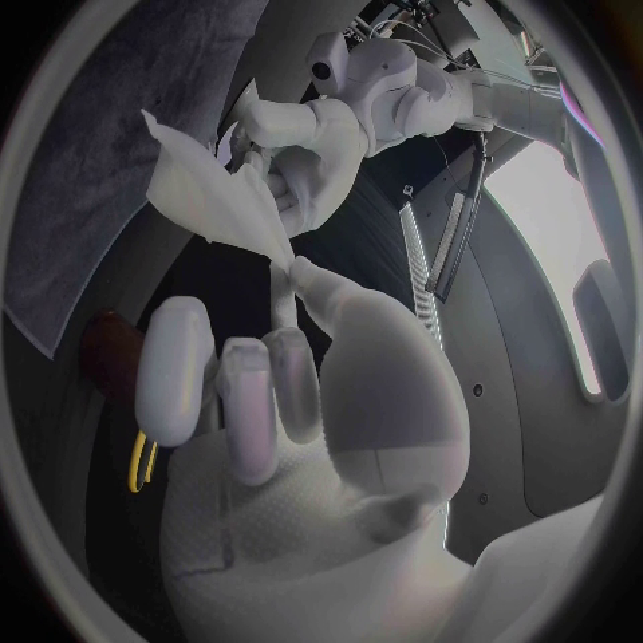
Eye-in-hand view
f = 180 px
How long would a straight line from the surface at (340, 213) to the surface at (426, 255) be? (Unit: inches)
46.1 inches
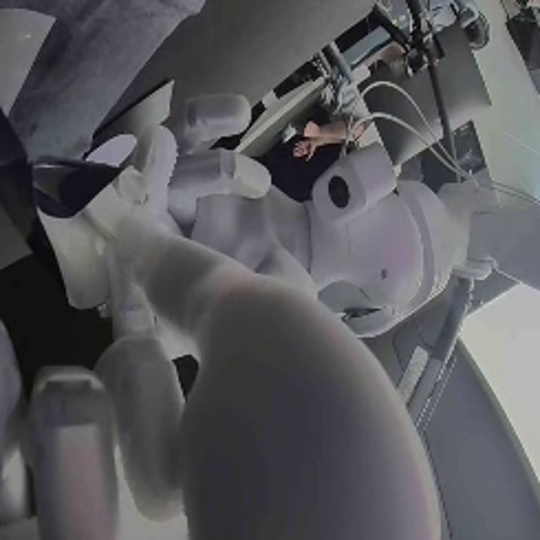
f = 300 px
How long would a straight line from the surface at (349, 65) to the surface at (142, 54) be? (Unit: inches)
45.7 inches
